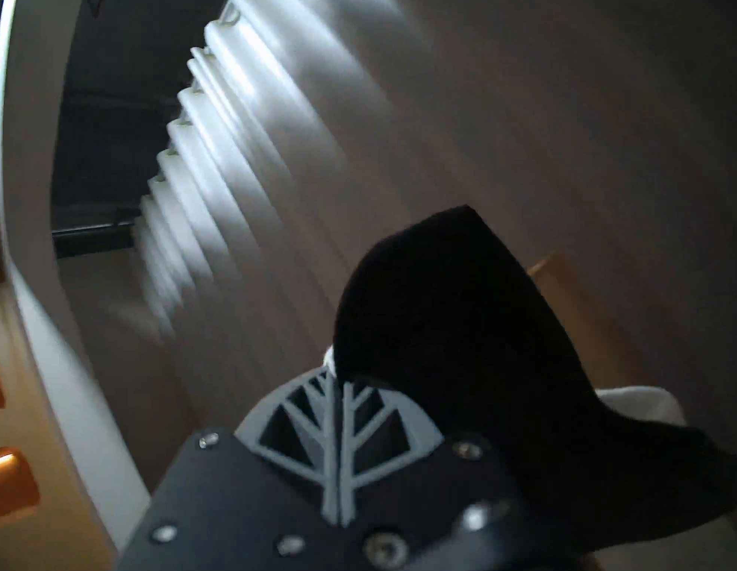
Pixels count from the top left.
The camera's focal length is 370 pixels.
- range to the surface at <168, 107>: 10 ft
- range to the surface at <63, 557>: 4 ft
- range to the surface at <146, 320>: 8 ft
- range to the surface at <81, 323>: 7 ft
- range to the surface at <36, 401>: 5 ft
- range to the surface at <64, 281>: 7 ft
